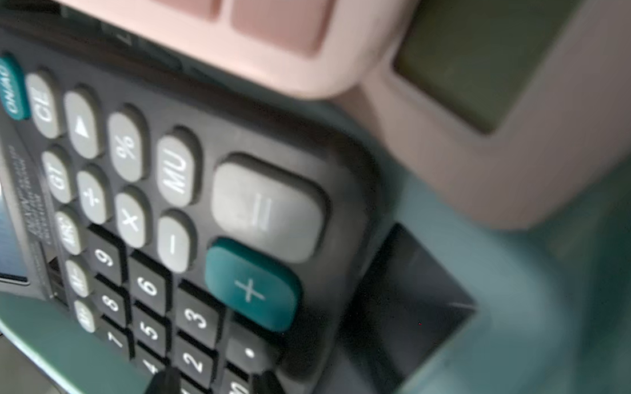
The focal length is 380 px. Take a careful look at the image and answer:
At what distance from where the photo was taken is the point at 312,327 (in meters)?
0.096

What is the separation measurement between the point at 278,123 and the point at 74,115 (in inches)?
2.13

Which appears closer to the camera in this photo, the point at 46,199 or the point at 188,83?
the point at 188,83

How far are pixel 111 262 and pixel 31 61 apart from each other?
0.060 metres

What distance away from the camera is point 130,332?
0.132 metres

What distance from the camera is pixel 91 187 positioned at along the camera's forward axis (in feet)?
0.313

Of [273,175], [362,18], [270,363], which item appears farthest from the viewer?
[270,363]

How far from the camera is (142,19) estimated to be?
0.193ft

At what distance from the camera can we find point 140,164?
87mm

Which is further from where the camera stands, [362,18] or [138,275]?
[138,275]

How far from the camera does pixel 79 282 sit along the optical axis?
4.93 inches

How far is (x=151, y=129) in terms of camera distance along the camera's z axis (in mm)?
84

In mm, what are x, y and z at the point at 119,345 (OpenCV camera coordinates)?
(-75, 53, 137)

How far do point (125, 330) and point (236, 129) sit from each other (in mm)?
97

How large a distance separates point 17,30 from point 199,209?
6.4 cm

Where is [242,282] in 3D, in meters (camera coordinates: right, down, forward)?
(-0.018, 0.019, 0.093)

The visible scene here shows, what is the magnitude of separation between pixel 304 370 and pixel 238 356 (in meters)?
0.018

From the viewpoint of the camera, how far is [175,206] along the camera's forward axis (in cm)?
9.3

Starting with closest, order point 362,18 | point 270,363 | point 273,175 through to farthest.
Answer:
point 362,18 → point 273,175 → point 270,363

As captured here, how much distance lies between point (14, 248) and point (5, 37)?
0.281 ft

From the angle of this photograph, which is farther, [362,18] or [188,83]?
[188,83]

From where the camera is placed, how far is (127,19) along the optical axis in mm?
59

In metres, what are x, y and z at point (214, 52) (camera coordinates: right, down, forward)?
(-0.016, -0.022, 0.059)
